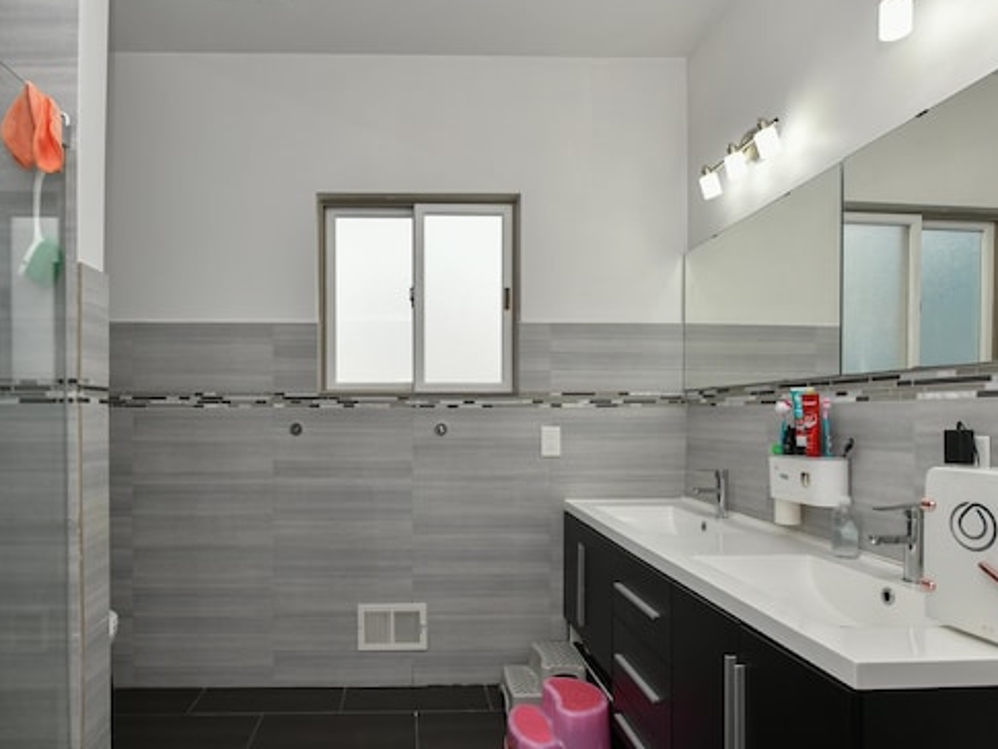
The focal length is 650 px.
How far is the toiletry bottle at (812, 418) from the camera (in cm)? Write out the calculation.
Edge pixels: (810, 387), (815, 457)
Real span ≈ 19.7 cm
Span in the image = √((815 - 810)² + (457 - 387)²) = 70 px
Distance from the camera = focal length × real span / span in the image = 650 × 19.7 / 70 = 182.9 cm
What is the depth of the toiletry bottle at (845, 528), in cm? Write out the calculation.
Edge pixels: (846, 497), (846, 558)
Real span ≈ 16.0 cm
Span in the image = 558 - 497 = 61 px
Distance from the camera = focal length × real span / span in the image = 650 × 16.0 / 61 = 170.5 cm
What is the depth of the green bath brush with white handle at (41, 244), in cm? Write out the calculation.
Edge pixels: (45, 174), (27, 280)
Real span ≈ 26.9 cm
Span in the image = √((45 - 27)² + (280 - 174)²) = 108 px
Distance from the camera = focal length × real span / span in the image = 650 × 26.9 / 108 = 161.9 cm
